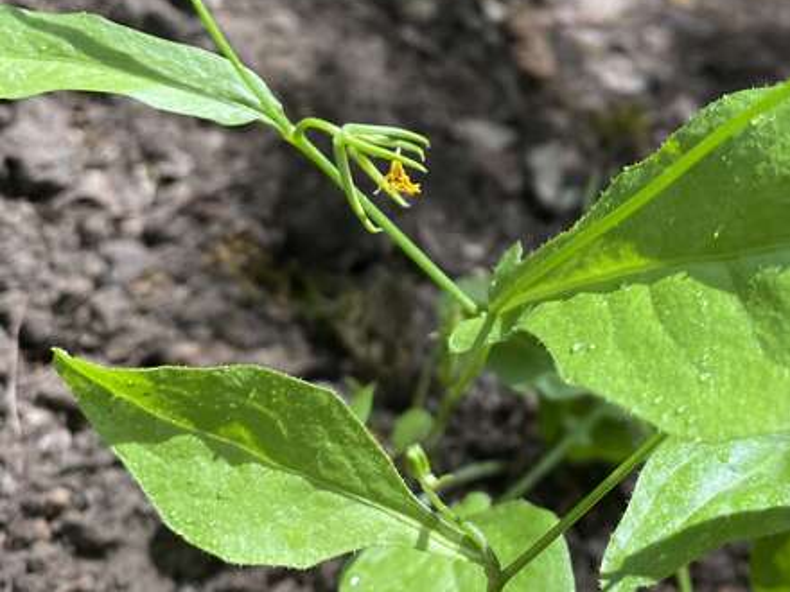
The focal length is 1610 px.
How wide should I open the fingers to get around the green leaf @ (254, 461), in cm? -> 2.4cm
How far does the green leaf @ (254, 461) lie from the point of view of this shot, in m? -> 0.201m
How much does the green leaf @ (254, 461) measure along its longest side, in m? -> 0.057m
